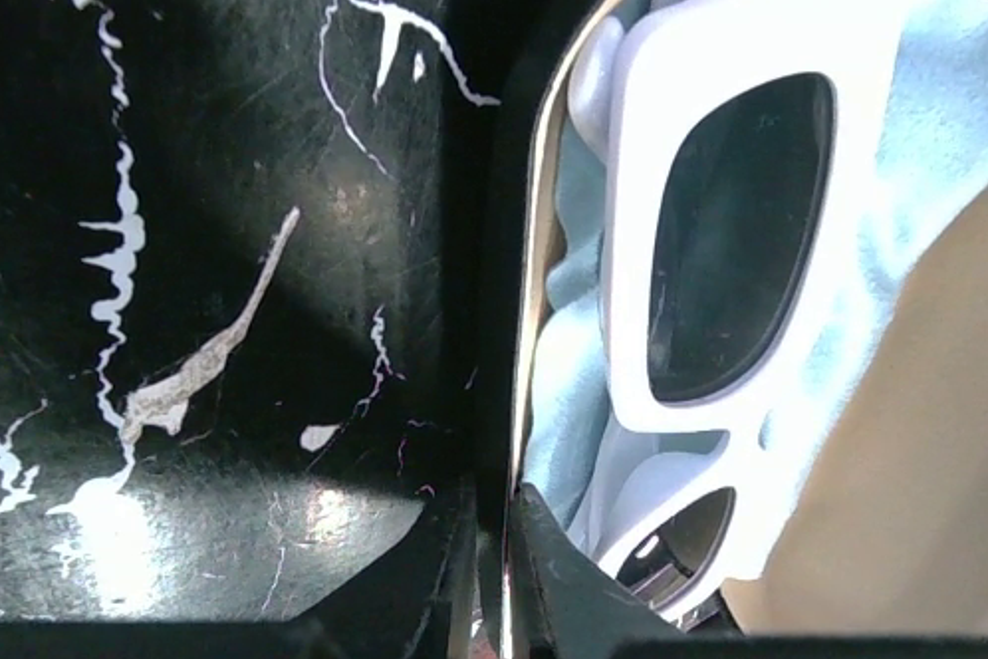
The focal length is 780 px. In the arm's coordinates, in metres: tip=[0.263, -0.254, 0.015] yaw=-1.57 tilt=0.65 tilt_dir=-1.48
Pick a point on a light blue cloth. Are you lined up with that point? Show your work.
Light blue cloth: pixel (979, 60)
Going straight down, the gripper lands at: (488, 496)
Error right in the image ≈ 0.058 m
Error up in the image ≈ 0.080 m
Image right, in the arm's axes = (cos(yaw), sin(yaw)) = (cos(-1.57), sin(-1.57)) = (0.001, -1.000)
Image up, in the arm's axes = (-sin(yaw), cos(yaw)) = (1.000, 0.001)
Move = error right × image right + error up × image up = 0.058 × (0.001, -1.000) + 0.080 × (1.000, 0.001) = (0.080, -0.058) m
Target = tip + move = (0.263, -0.254) + (0.080, -0.058) = (0.343, -0.312) m
Length of the move = √(0.080² + (-0.058)²) = 0.099 m
Lined up (within 0.02 m)? 0.099 ≥ 0.02, so no
